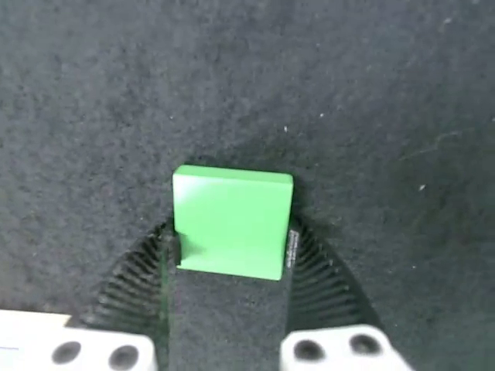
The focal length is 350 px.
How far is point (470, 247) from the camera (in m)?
0.123
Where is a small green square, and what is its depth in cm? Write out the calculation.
Pixel: (230, 212)
Edges: (174, 215), (287, 227)
Apparent span = √((287 - 174)² + (227 - 215)²) = 114 px
Real span ≈ 3.5 cm
Distance = focal length · real span / apparent span = 350 · 3.5 / 114 = 10.7 cm
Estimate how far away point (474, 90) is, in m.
0.100
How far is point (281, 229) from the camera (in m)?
0.107
